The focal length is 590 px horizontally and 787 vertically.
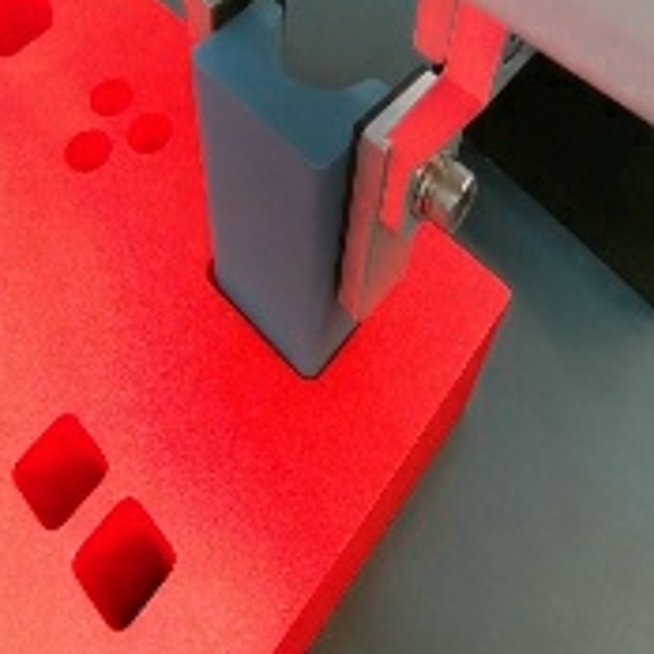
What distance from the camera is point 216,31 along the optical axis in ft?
0.413

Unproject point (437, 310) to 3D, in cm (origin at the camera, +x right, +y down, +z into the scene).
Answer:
(2.9, -0.3, 16.2)

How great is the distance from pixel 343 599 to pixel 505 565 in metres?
0.050

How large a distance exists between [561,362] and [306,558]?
0.419ft

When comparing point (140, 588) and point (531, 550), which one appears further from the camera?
point (531, 550)

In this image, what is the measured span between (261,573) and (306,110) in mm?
75

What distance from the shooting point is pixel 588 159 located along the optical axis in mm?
232

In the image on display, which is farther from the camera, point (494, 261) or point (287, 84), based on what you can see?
point (494, 261)

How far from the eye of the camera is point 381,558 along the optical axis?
184 millimetres

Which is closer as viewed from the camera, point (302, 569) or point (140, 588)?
point (302, 569)

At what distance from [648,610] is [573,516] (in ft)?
0.089

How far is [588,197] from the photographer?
239mm

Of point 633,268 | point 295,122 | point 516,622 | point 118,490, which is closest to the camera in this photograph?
point 295,122

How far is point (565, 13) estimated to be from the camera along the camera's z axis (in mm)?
68

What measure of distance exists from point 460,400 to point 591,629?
0.206 feet

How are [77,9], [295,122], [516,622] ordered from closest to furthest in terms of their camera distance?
1. [295,122]
2. [516,622]
3. [77,9]

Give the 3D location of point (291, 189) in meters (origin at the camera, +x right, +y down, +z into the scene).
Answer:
(-0.007, -0.020, 0.117)

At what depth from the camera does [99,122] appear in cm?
18.5

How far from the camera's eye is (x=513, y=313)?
0.227 meters

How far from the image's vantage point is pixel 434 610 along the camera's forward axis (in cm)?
17.8

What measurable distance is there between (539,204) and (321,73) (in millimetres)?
107

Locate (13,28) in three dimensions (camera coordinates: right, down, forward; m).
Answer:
(-0.125, -0.090, 0.222)

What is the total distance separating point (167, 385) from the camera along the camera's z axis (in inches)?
5.78
